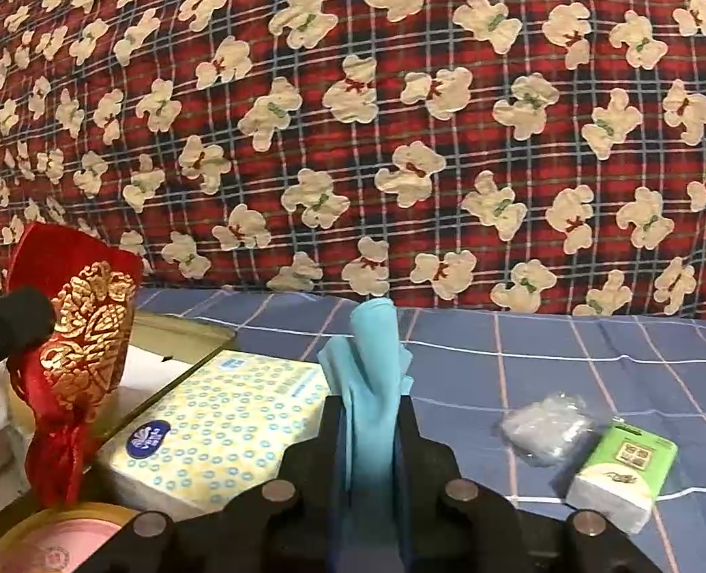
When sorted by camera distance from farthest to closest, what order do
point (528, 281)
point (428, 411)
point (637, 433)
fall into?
point (528, 281)
point (428, 411)
point (637, 433)

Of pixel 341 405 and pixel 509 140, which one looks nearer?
pixel 341 405

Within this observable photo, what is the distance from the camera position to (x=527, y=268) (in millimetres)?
454

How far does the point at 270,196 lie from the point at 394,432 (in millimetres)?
412

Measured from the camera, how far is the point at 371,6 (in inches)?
14.57

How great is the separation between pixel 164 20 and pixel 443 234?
1.469 feet

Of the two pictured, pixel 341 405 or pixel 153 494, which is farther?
pixel 153 494

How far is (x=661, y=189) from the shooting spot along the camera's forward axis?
376 millimetres

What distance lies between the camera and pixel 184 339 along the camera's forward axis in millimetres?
343

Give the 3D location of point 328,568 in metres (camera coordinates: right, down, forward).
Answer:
(-0.005, 0.052, 0.064)

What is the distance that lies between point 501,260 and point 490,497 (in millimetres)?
416

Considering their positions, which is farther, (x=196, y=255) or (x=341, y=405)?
(x=196, y=255)

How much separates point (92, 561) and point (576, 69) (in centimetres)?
50.7

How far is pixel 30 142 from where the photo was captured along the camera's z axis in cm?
51.8

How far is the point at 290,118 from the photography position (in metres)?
0.435

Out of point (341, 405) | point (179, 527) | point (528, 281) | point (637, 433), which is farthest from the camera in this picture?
point (528, 281)

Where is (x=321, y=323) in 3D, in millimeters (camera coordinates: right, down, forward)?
(-33, 39, 445)

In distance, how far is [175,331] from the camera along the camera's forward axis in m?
0.346

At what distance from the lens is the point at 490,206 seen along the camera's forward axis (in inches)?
17.40

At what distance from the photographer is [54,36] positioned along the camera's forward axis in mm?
453

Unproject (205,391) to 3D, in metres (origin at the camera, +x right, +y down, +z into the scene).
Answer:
(-0.085, 0.060, 0.225)

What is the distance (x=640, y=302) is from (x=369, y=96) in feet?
1.313

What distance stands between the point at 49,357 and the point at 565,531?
16.4 cm
